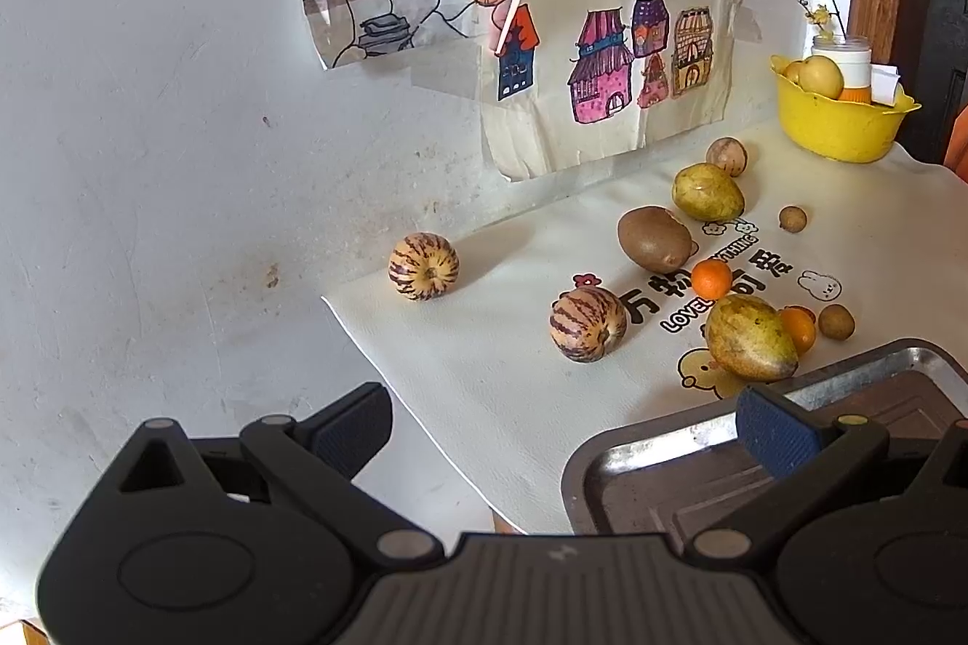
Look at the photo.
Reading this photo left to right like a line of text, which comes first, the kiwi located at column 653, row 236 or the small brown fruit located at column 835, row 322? The kiwi.
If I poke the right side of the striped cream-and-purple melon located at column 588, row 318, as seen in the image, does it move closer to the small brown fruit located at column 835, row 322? No.
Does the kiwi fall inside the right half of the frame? Yes.
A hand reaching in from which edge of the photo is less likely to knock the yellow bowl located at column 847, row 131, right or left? Left.
